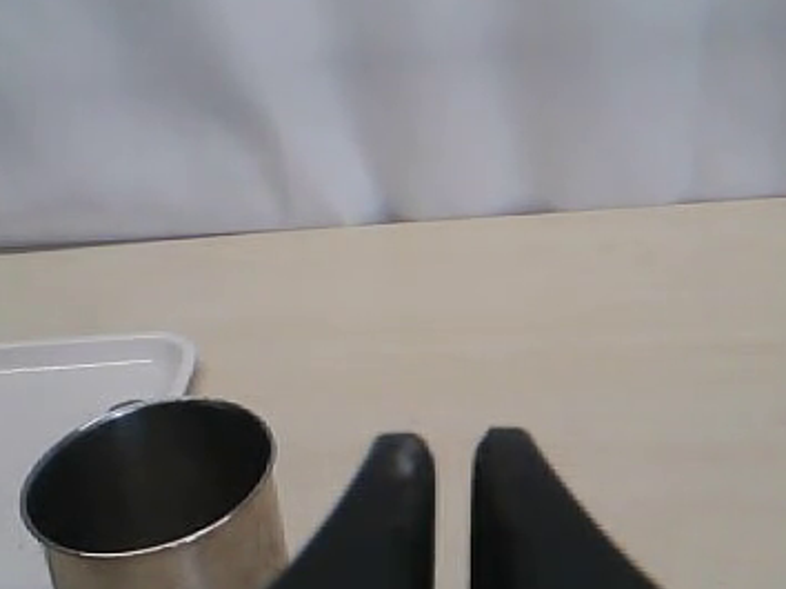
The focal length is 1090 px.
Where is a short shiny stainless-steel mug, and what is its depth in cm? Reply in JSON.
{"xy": [154, 505], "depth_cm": 40.9}
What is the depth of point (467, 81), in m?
0.678
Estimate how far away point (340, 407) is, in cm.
52.8
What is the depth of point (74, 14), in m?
0.669
